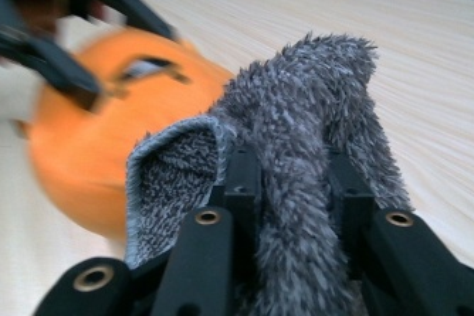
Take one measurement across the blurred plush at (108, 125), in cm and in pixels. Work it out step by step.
Physical size ≈ 9.4 cm
Edge pixels: (57, 205), (165, 39)
Size in pixels = √((165 − 57)² + (205 − 39)²) = 198 px
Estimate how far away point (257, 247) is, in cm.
7.2
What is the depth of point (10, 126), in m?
0.295
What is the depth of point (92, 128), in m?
0.134
